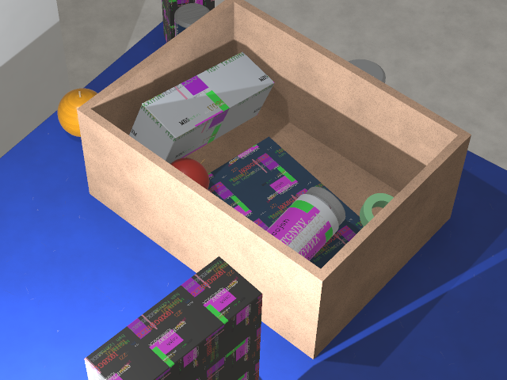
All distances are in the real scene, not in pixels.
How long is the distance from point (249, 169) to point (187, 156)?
0.102 metres

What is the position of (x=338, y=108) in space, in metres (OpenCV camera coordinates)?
(0.117, -0.113, 1.522)

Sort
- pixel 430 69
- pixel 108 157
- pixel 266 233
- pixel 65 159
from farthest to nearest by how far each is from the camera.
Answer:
pixel 430 69
pixel 65 159
pixel 108 157
pixel 266 233

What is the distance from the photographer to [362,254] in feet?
4.273

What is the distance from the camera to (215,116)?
147.3cm

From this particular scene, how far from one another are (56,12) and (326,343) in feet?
3.190

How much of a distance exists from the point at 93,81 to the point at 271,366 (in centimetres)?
55.9

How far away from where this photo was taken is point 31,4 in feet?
6.515

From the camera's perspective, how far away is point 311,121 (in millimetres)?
1585

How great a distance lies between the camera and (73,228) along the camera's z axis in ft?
4.908

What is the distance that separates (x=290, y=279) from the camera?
4.229 feet

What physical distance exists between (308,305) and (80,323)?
0.998 feet

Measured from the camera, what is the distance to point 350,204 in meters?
1.527

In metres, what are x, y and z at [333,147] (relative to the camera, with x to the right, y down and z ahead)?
(0.115, -0.061, 1.586)

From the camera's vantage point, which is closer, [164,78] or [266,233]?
[266,233]

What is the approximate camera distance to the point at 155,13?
8.900 feet

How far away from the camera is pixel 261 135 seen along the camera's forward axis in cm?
160.6

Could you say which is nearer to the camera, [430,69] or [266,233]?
[266,233]

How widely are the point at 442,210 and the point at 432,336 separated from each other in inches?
6.93

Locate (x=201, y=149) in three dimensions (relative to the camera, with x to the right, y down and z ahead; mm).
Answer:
(-75, -59, 1587)

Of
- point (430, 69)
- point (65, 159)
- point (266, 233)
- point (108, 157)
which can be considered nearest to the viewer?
point (266, 233)

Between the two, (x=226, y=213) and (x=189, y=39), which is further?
(x=189, y=39)

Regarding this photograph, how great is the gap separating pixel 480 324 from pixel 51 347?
54.3cm
